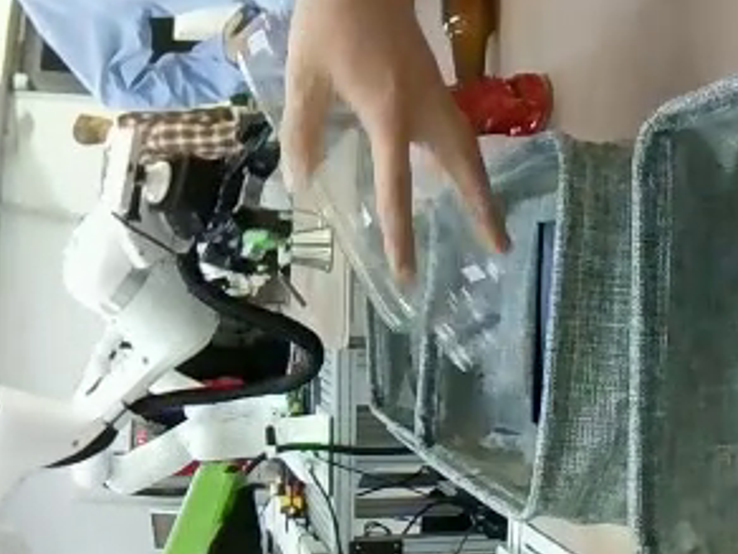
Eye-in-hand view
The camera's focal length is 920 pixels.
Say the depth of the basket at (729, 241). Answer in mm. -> The camera sees the basket at (729, 241) at a depth of 416 millimetres.
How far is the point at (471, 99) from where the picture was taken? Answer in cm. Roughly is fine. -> The depth of the point at (471, 99) is 74 centimetres.
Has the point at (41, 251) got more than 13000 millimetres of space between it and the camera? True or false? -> False.
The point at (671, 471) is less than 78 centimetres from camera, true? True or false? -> True.
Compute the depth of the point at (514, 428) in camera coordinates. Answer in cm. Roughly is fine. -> The point at (514, 428) appears at a camera distance of 72 centimetres.
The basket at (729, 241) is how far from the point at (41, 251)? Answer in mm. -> The point at (41, 251) and the basket at (729, 241) sit about 5524 millimetres from each other.
